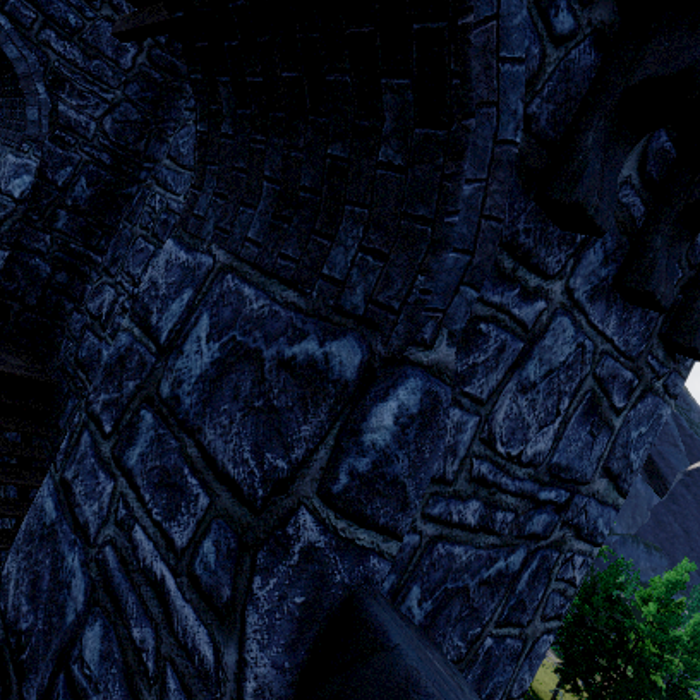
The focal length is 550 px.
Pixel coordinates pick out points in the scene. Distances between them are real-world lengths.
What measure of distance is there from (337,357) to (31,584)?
100 inches

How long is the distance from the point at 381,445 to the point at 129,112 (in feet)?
27.6

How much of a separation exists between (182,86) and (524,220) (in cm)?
777

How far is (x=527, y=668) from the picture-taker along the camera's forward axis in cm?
432

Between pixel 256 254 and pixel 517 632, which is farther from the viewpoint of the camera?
pixel 517 632

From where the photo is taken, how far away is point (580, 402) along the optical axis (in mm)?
3304

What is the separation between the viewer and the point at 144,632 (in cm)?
248

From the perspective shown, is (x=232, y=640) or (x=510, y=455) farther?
(x=510, y=455)

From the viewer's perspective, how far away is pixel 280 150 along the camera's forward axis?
8.59ft

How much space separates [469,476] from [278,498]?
3.41ft

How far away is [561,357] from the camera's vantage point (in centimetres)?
296

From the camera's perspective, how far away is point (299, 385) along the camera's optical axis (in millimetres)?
2289

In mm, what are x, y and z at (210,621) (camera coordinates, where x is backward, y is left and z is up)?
(-2238, 562, -1065)

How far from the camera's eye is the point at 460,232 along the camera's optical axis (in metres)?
1.95

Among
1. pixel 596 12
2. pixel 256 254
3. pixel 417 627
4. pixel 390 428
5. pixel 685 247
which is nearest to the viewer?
pixel 390 428

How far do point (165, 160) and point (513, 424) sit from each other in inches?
272

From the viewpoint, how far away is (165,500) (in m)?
2.66

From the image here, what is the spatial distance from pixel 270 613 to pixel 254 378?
0.94 metres

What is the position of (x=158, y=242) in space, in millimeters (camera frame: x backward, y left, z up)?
(-7158, 2608, 1471)

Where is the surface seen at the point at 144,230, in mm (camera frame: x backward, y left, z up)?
(-7559, 2962, 1732)

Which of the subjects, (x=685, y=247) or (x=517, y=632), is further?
(x=517, y=632)

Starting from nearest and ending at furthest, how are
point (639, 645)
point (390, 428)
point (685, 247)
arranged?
point (390, 428) → point (685, 247) → point (639, 645)

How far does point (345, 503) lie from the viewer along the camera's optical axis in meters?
2.01
